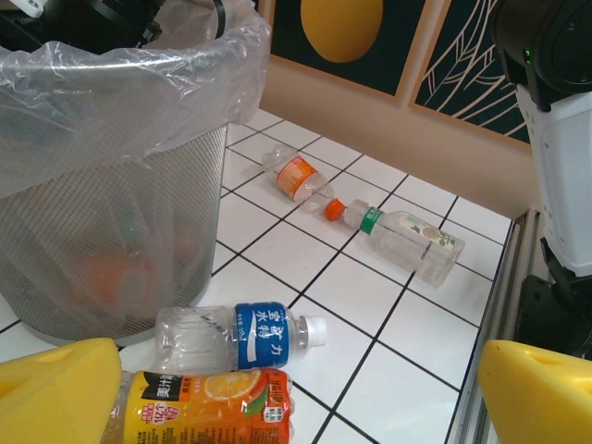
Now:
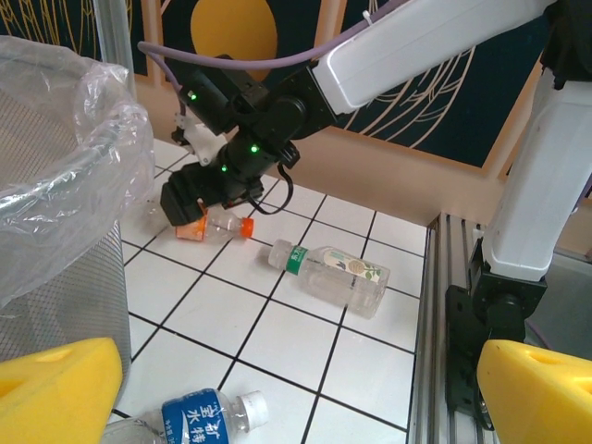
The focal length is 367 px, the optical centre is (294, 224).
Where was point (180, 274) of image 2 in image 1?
[261, 217]
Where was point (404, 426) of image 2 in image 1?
[458, 387]
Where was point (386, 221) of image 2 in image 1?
[467, 207]
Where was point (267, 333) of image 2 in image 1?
[334, 279]
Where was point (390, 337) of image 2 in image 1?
[456, 308]
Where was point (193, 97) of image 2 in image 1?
moved
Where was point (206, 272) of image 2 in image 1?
[285, 219]
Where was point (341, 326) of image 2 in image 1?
[407, 288]
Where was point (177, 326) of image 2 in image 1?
[253, 257]
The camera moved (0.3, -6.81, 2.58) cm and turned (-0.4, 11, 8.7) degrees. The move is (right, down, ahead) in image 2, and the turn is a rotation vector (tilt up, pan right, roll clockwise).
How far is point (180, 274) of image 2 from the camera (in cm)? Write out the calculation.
Same point in image 1: (261, 217)
Lens distortion: small
Without the rotation = (261, 217) rotated by (0.4, -11, -8.7) degrees = (187, 225)
Shift in y = 225 - 274 = -49 px
Pixels from centre = 225 - 224 = 1 px
Depth = (focal length * move down - pixels from centre * move ahead) / shift = (367 * (-6.81) - 1 * 2.58) / (-49) = (-2499.27 - 2.58) / (-49) = -2501.85 / (-49) = 51.1 cm
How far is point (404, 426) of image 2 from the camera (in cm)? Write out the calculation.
Same point in image 1: (458, 387)
Lens distortion: small
Without the rotation = (458, 387) rotated by (0.4, -11, -8.7) degrees = (400, 353)
Shift in y = 353 - 426 = -73 px
Pixels from centre = 353 - 224 = 129 px
Depth = (focal length * move down - pixels from centre * move ahead) / shift = (367 * (-6.81) - 129 * 2.58) / (-73) = (-2499.27 - 332.82) / (-73) = -2832.09 / (-73) = 38.8 cm
